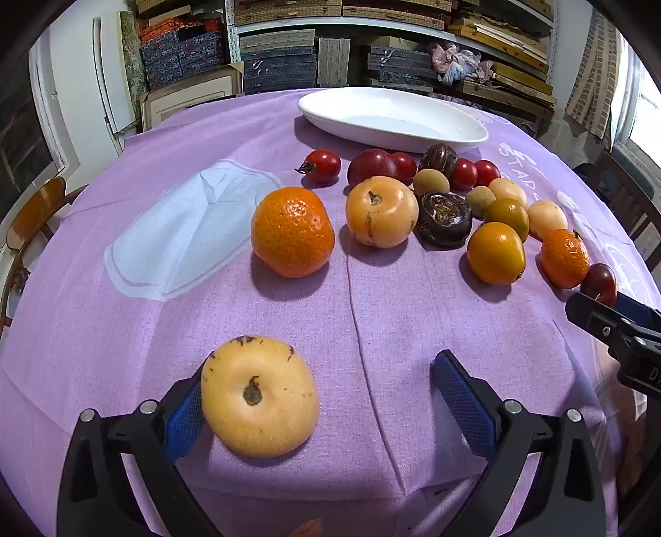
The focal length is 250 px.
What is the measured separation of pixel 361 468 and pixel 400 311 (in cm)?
8.2

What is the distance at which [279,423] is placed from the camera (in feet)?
0.250

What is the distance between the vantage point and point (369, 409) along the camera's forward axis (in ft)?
0.337

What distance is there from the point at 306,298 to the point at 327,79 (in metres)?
1.406

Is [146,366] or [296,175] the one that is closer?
[146,366]

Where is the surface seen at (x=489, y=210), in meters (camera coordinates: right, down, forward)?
(0.115, -0.051, 0.155)

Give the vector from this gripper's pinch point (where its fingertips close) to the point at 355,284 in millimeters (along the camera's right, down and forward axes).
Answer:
(14, -33, 13)

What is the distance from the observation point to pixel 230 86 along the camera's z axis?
0.926 m

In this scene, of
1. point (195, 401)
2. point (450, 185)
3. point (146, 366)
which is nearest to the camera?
point (195, 401)

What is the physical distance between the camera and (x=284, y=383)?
0.272 ft

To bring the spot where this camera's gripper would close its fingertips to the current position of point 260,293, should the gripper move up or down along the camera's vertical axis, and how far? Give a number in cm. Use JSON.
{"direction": "up", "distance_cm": 2.8}

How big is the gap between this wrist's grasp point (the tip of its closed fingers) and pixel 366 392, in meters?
0.032

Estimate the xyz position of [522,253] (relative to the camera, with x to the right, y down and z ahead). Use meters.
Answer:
(0.115, -0.017, 0.121)

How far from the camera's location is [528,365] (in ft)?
0.357

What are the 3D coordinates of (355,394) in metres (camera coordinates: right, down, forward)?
(0.011, 0.051, 0.107)

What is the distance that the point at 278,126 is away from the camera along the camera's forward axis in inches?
11.64

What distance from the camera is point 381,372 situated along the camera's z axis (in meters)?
0.113

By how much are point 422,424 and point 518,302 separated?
0.104 metres

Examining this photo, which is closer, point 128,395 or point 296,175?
point 128,395

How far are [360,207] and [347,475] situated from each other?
0.444 feet

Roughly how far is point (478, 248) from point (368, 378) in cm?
9.7

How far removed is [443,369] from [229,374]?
0.289 ft

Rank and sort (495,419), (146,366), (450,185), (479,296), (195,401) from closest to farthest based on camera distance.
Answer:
1. (495,419)
2. (195,401)
3. (146,366)
4. (479,296)
5. (450,185)

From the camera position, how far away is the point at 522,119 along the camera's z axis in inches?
38.70

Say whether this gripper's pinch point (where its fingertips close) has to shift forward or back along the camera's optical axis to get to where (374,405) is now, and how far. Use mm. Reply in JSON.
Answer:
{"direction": "back", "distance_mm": 27}

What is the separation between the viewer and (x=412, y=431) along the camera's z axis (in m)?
0.095

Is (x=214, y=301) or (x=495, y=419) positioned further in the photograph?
(x=214, y=301)
